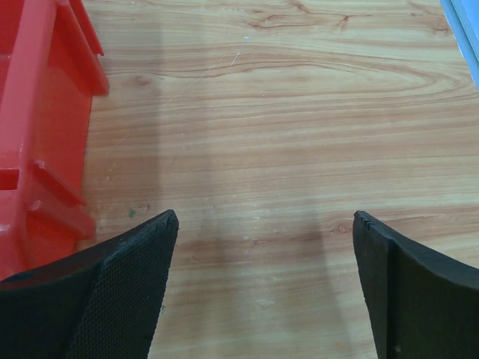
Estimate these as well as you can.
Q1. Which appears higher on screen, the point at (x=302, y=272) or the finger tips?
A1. the finger tips

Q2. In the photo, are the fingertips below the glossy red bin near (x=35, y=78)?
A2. yes

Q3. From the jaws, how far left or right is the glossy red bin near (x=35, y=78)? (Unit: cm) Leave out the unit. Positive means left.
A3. 8.1

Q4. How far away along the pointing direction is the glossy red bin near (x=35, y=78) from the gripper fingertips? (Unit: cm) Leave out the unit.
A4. 1.9

